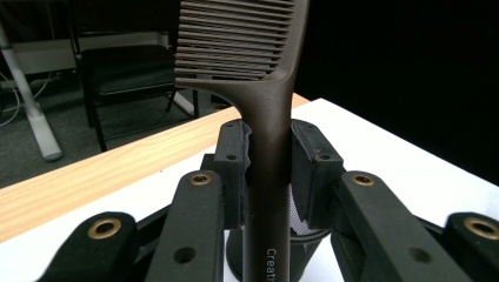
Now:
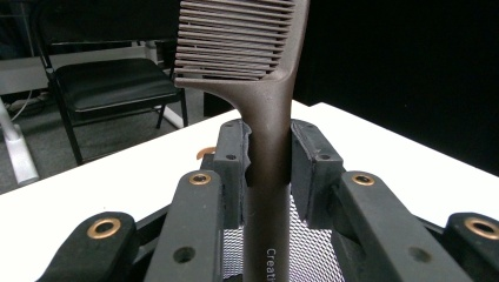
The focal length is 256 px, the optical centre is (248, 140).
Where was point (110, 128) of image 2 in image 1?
[122, 110]
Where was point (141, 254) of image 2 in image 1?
on the gripper
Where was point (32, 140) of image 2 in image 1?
[52, 118]
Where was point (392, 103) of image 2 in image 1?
[387, 99]
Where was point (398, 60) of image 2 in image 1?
[395, 59]
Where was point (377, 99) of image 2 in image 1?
[373, 94]
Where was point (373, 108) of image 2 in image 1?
[370, 102]
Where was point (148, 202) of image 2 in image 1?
[189, 169]
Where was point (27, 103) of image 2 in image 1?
[47, 83]
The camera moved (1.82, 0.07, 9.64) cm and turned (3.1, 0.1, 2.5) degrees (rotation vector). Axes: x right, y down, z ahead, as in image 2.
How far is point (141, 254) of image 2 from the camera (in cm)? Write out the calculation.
Match in image 1: it moves with the camera, so can't triangulate
Depth by eye: about 6.4 cm
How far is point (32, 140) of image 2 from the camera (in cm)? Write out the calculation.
Match in image 1: (52, 118)
Lens distortion: small
Without the rotation = (52, 118) rotated by (-3.1, -0.1, -2.5) degrees = (51, 140)
Disparity in x = 51 - 32 = 19 px
Pixels from centre = 51 - 248 = -197 px
Depth = (focal length * move right - pixels from centre * move ahead) / disparity = (256 * 1.82 - (-197) * 9.64) / 19 = (465.92 - (-1899.08)) / 19 = 2365 / 19 = 124.5 cm
